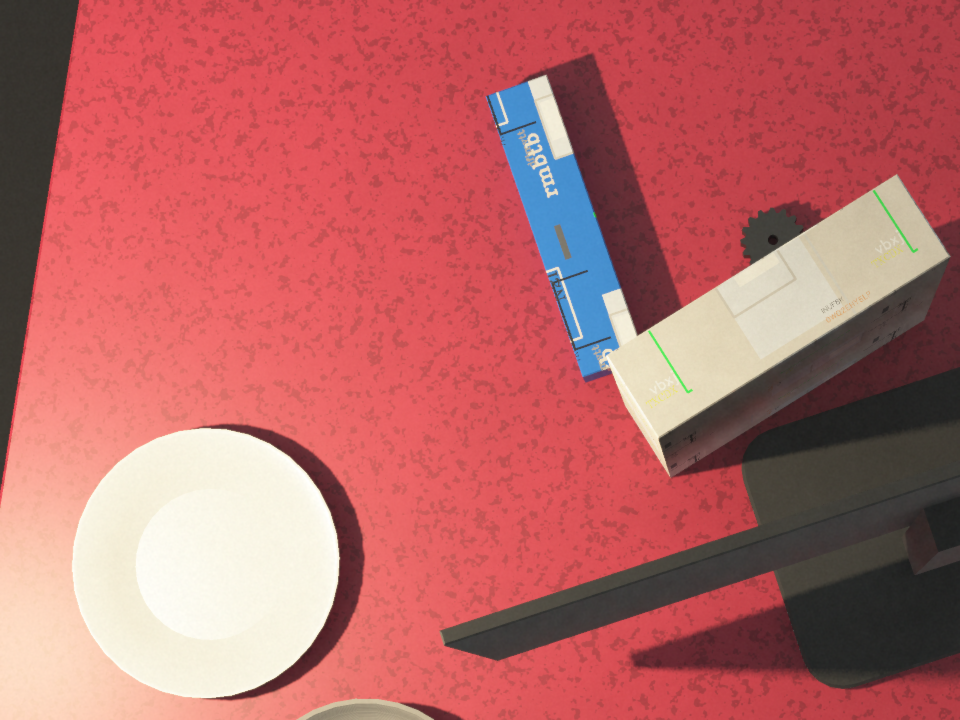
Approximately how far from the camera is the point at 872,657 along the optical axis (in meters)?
2.072

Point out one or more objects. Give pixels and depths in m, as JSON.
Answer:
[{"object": "plate", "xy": [205, 563], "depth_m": 2.118}]

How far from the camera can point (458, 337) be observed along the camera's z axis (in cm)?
212.5

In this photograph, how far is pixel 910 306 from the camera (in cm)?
196.0

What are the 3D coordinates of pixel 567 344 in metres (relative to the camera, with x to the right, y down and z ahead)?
(0.056, -0.010, 2.119)

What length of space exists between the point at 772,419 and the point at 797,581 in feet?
0.343

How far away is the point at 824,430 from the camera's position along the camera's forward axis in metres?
2.090

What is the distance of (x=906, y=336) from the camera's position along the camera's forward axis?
210.2 cm

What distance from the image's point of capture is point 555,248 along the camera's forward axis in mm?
2091

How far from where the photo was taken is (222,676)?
209.6 cm

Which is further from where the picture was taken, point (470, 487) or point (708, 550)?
point (470, 487)

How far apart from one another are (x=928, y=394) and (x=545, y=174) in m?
0.278

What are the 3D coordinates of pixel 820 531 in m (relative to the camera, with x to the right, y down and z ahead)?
(0.178, 0.090, 1.731)

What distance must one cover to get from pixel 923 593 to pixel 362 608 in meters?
0.354

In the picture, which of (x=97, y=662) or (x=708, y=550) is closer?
(x=708, y=550)

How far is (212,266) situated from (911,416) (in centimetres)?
45.8

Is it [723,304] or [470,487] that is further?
[470,487]

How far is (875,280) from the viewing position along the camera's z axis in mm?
1822
